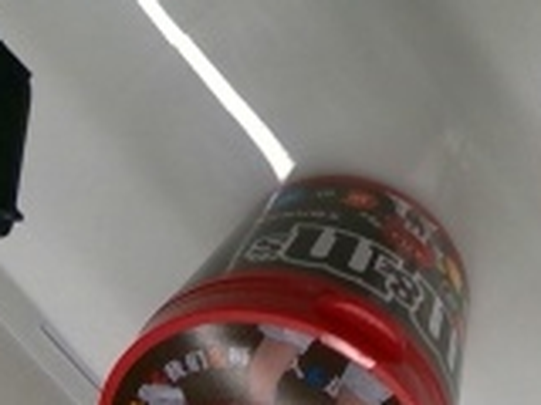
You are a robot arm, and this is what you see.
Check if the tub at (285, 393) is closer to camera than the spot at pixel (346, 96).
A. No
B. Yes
B. Yes
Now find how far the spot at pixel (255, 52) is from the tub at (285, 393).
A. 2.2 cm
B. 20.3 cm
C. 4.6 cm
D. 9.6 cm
D. 9.6 cm
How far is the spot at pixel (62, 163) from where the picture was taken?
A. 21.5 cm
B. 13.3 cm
A. 21.5 cm
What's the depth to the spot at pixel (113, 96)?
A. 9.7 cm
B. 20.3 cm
B. 20.3 cm
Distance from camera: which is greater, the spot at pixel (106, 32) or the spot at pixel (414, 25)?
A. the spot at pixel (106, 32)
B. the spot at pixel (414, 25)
A. the spot at pixel (106, 32)
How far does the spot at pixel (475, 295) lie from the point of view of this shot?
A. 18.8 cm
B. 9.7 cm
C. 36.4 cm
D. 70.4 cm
A. 18.8 cm
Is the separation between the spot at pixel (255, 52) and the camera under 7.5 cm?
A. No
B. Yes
A. No
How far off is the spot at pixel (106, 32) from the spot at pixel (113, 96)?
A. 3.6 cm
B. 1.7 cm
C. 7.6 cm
B. 1.7 cm
